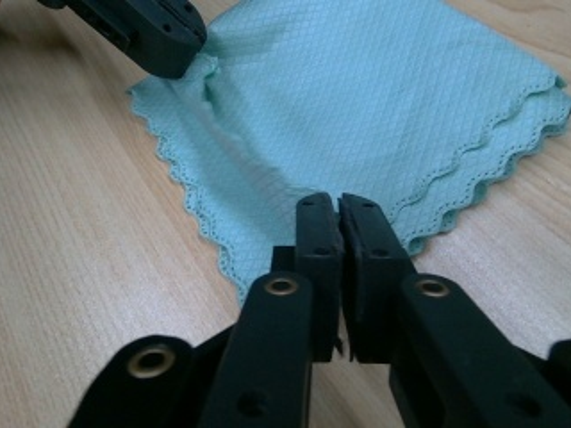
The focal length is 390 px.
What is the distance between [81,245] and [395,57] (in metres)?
0.134

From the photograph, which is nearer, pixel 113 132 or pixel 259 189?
pixel 259 189

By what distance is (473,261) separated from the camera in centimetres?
11.2

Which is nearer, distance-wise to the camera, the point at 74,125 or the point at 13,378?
the point at 13,378

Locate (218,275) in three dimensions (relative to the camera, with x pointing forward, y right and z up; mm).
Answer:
(121, -20, -19)

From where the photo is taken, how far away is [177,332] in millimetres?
117

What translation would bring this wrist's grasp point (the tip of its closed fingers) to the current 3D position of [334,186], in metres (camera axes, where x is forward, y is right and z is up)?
(0.009, 0.002, 0.015)

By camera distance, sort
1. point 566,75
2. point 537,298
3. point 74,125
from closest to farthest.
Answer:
1. point 537,298
2. point 566,75
3. point 74,125

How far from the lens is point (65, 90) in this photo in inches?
7.04

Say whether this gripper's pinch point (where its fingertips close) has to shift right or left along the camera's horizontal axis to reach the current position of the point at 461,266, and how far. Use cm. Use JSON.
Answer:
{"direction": "right", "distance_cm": 3.8}

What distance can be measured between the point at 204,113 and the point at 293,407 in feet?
0.391

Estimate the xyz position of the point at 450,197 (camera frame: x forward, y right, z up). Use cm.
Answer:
(10.9, 4.7, 0.5)

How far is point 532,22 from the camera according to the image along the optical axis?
6.05 inches

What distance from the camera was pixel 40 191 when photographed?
6.01 inches

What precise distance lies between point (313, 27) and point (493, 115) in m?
0.083

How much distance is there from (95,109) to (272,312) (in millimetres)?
146

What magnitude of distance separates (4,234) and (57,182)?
2.6 centimetres

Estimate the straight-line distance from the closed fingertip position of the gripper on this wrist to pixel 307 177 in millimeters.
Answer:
23

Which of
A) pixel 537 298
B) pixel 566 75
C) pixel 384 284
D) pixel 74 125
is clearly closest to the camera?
pixel 384 284

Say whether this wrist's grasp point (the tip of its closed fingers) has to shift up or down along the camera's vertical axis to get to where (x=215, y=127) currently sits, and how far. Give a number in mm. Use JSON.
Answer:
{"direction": "up", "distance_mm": 37}

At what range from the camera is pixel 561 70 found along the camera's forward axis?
0.459ft

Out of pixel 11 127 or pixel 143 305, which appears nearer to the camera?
pixel 143 305

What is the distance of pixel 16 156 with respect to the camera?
16.4cm

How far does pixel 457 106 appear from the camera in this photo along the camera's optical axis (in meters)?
0.126

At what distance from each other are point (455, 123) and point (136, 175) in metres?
0.115

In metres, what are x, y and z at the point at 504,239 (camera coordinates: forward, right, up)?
(0.114, 0.066, -0.008)

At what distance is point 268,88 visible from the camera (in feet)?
0.506
